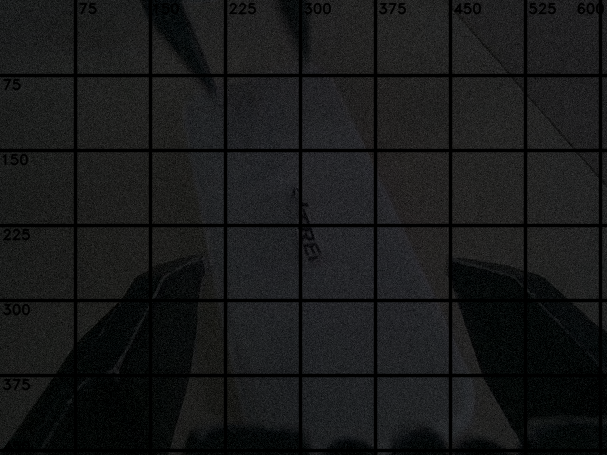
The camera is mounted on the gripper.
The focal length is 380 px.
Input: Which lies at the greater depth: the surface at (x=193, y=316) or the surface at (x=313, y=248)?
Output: The surface at (x=313, y=248)
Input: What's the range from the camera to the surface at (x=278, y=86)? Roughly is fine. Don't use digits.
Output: Nine inches
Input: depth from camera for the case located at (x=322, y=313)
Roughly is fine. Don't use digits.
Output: Seven inches
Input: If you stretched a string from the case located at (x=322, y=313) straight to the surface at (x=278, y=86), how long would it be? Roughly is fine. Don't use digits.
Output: Six inches
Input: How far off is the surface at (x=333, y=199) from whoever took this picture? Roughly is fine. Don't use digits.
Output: Eight inches
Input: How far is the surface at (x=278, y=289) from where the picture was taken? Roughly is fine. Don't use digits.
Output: Seven inches
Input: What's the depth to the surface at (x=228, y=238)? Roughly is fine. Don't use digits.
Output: Seven inches
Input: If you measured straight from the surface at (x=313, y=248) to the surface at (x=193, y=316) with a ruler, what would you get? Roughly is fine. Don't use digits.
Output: Four inches
